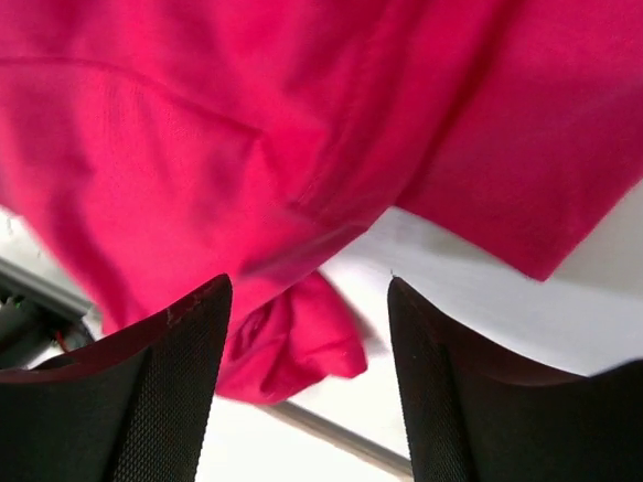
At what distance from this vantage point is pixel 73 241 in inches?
7.72

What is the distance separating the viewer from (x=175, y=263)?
18.6 cm

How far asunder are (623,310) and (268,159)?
11.9 centimetres

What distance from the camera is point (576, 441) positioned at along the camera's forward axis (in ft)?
0.14

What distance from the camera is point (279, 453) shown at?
332 millimetres

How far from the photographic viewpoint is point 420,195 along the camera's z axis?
5.51 inches

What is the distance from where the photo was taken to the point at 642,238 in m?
0.12

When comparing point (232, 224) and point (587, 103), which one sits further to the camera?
point (232, 224)

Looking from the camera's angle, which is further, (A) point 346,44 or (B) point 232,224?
(B) point 232,224

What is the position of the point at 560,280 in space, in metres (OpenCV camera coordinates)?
(0.076, 0.013, 0.136)

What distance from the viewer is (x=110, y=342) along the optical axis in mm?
91

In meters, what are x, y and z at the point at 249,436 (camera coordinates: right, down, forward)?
(-0.056, 0.153, 0.343)

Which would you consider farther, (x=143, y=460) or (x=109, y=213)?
(x=109, y=213)

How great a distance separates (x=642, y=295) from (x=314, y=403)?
0.641 feet

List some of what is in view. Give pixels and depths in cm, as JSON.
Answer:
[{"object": "cloth", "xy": [184, 113], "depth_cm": 13.7}]

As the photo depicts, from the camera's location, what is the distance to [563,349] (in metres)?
0.15

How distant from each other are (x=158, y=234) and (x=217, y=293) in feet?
0.21

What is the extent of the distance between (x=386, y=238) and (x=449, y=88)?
2.53 inches
